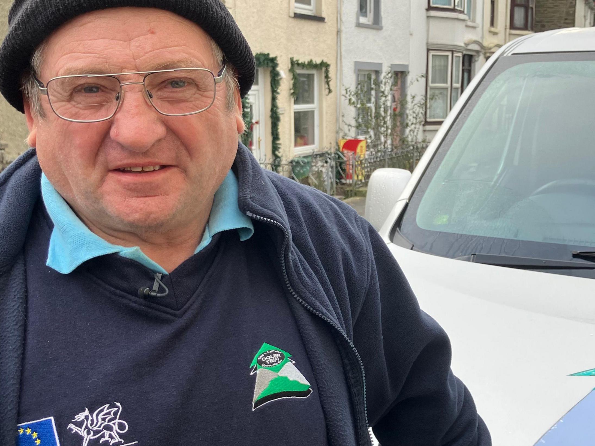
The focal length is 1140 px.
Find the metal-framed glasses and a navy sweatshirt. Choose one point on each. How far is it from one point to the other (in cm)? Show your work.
Metal-framed glasses: pixel (153, 85), depth ≈ 97.3 cm
Navy sweatshirt: pixel (169, 427), depth ≈ 92.7 cm
Gap across the image ≈ 28.6 cm
Depth gap = 97.3 - 92.7 = 4.6 cm
Straight-line distance = √(gap across the image² + depth gap²) = √(28.6² + 4.6²) = 29.0 cm
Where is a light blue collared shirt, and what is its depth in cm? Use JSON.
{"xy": [93, 245], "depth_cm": 94.5}
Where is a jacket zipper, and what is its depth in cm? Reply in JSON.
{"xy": [328, 322], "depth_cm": 100.9}
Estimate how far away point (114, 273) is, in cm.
96.2
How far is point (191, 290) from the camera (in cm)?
97.7
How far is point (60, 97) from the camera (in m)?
0.966
